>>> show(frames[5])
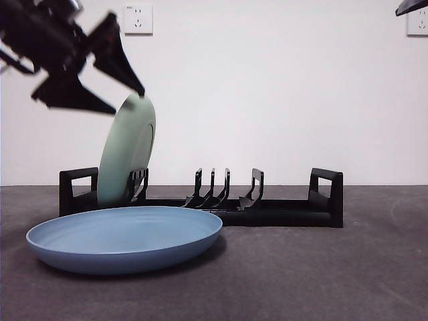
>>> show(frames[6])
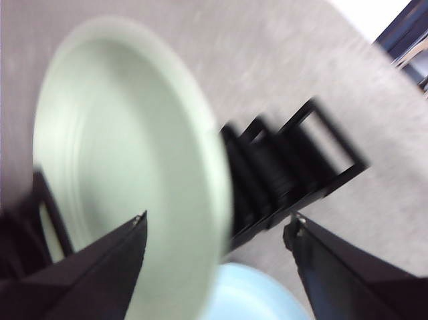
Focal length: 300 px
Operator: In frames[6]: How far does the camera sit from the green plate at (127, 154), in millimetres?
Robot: approximately 211mm
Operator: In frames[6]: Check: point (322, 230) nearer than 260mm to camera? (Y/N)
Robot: Y
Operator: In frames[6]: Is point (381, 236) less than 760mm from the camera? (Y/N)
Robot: Y
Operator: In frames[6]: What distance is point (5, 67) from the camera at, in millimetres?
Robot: approximately 347mm
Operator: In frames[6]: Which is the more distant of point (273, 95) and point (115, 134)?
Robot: point (273, 95)
